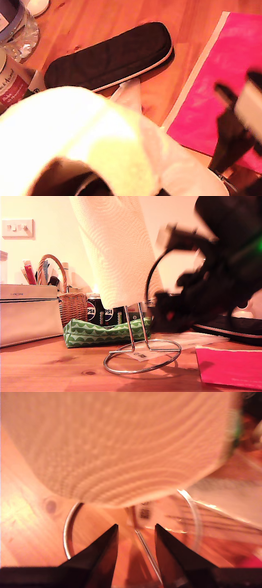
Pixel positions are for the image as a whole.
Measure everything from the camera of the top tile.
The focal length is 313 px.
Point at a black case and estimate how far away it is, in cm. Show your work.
Position in the image: (109, 55)
Edges: (46, 88), (171, 38)
Apparent size = √((171 - 46)² + (88 - 38)²) = 135 px
True size ≈ 23.4 cm
Depth = focal length × true size / apparent size = 313 × 23.4 / 135 = 54.3 cm
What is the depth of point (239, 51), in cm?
50.4
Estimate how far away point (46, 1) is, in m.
0.771
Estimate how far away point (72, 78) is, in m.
0.551
